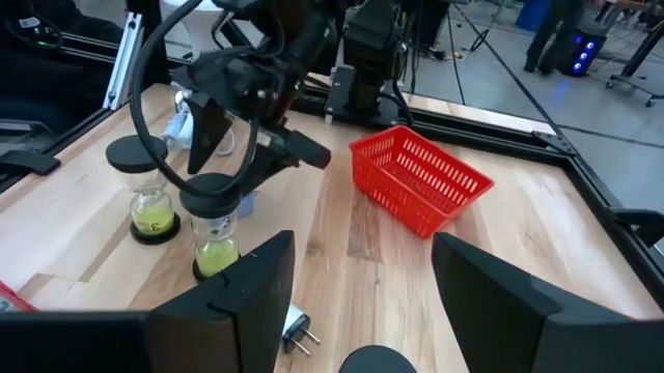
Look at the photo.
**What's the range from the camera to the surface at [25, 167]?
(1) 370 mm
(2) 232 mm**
(1) 370 mm

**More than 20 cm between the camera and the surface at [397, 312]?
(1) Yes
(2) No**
(1) Yes

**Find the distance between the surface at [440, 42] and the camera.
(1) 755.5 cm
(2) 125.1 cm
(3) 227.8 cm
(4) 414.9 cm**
(4) 414.9 cm

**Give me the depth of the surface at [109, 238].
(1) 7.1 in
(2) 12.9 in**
(2) 12.9 in

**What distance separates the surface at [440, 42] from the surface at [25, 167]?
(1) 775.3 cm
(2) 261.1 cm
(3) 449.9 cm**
(3) 449.9 cm

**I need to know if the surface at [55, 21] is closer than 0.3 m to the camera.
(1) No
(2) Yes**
(1) No

